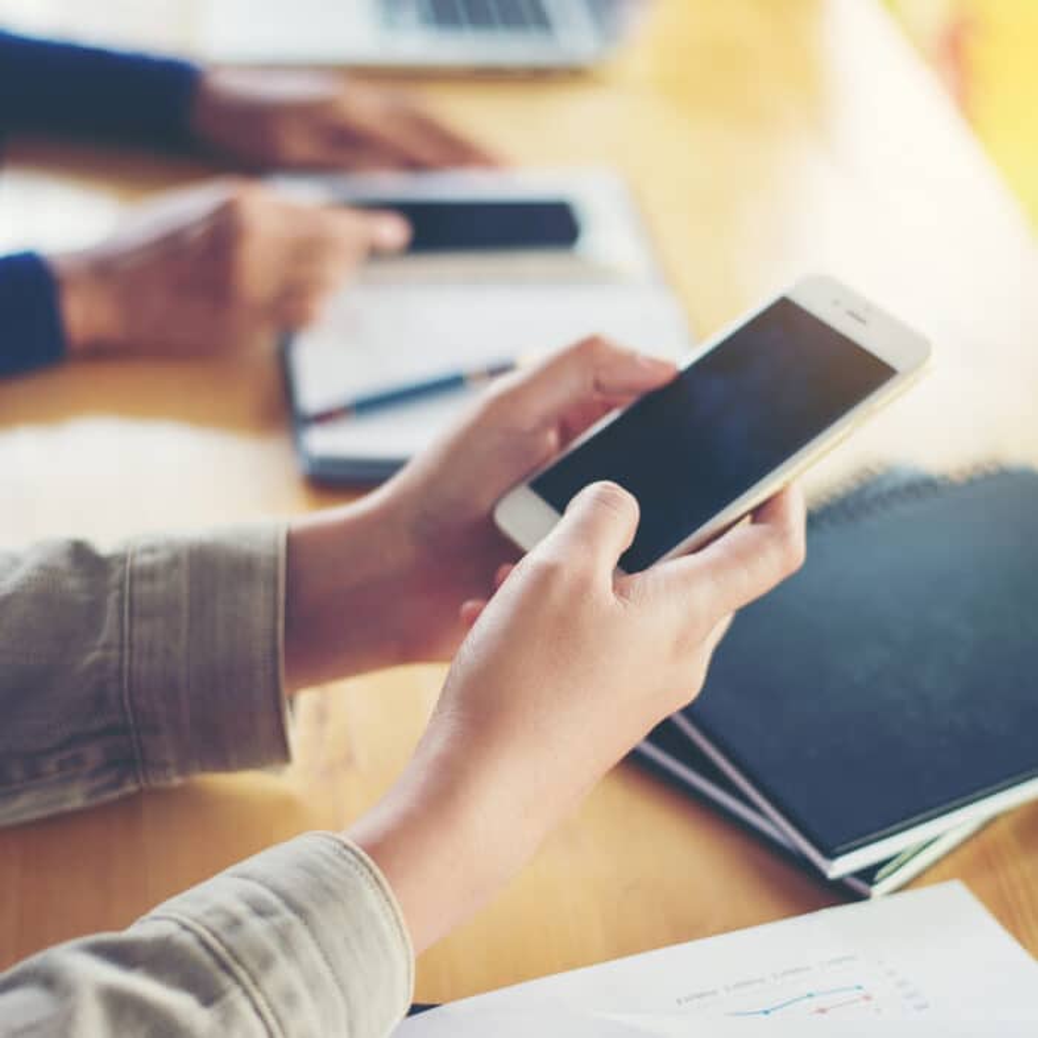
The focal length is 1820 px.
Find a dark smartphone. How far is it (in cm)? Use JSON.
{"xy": [484, 223], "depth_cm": 85.4}
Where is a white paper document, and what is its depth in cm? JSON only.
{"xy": [450, 344], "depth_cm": 79.4}
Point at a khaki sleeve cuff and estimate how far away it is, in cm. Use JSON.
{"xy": [205, 654], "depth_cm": 62.0}
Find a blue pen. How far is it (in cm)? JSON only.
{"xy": [411, 392], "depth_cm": 75.8}
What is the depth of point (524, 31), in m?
1.05
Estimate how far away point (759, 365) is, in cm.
64.5
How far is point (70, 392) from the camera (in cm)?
76.6
